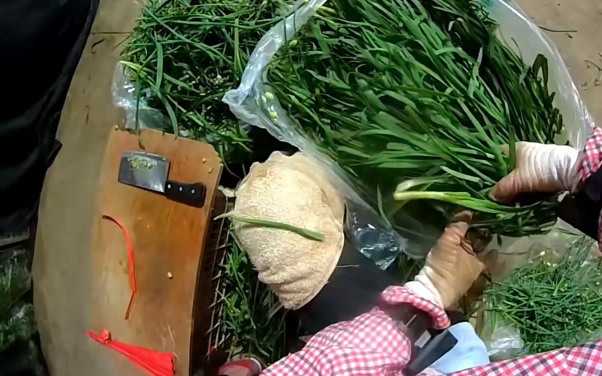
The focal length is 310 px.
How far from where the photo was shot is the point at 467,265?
34.3 centimetres

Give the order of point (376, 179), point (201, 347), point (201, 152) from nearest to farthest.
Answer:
point (376, 179) → point (201, 152) → point (201, 347)

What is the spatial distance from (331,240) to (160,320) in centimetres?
46.0

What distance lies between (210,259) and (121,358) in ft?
1.317

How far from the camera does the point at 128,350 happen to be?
1.960 ft

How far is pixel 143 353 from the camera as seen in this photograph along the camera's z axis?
581mm

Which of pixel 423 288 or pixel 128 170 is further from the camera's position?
pixel 128 170

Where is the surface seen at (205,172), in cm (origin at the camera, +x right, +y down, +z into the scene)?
(-18.0, -3.0, 55.3)

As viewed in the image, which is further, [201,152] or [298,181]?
[201,152]

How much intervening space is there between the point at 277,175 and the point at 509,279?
0.648 meters

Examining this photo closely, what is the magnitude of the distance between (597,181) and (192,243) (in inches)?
24.68

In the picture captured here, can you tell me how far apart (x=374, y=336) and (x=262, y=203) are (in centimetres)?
19.5

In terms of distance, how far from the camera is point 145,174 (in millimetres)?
593

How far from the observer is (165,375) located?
0.553 m

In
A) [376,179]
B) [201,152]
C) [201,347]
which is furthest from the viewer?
[201,347]

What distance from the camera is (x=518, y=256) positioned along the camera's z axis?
624 mm

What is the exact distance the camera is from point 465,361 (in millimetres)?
307

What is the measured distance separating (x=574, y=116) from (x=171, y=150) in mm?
721

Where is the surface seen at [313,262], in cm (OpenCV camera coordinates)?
(1.3, 8.5, 34.7)

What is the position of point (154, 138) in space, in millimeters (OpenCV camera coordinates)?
(-311, -102, 587)

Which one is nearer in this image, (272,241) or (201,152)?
(272,241)

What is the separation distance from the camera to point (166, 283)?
1.862 feet

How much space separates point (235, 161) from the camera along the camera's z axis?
674 millimetres
